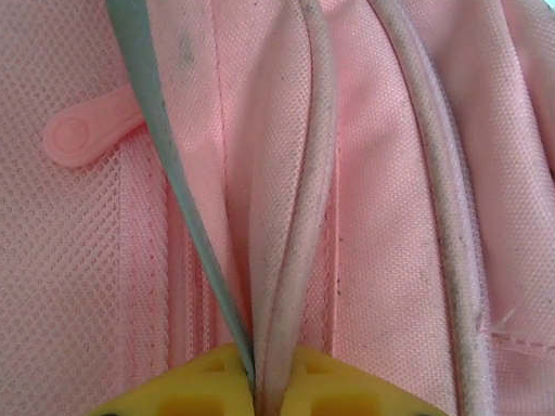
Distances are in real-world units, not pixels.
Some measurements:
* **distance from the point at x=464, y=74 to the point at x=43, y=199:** 12.0 cm.
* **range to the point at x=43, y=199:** 10.1 cm.
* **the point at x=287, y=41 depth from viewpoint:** 10.2 cm.
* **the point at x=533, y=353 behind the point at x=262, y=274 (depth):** 3.0 cm.
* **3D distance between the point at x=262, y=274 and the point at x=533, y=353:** 8.0 cm.
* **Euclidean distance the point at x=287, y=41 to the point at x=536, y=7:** 7.6 cm.
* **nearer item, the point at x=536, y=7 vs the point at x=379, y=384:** The point at x=379, y=384.
